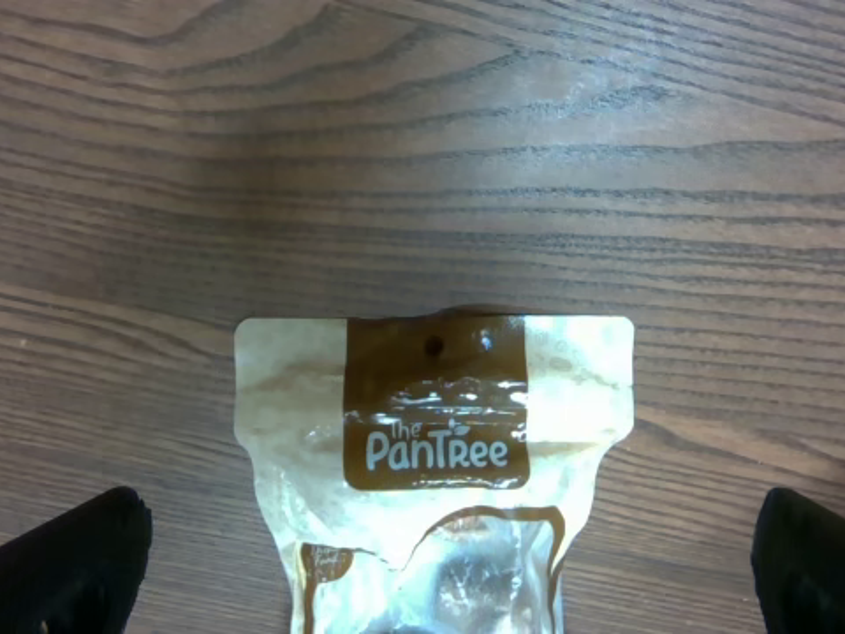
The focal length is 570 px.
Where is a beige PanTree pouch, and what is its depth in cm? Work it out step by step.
Position in the image: (430, 425)
Edge pixels: (256, 473), (595, 473)
Apparent size = 595 - 256 = 339 px
Physical size ~ 13.7 cm
Depth = focal length * physical size / apparent size = 570 * 13.7 / 339 = 23.0 cm
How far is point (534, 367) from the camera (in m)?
0.22
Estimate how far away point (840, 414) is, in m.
0.24
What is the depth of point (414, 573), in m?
0.24
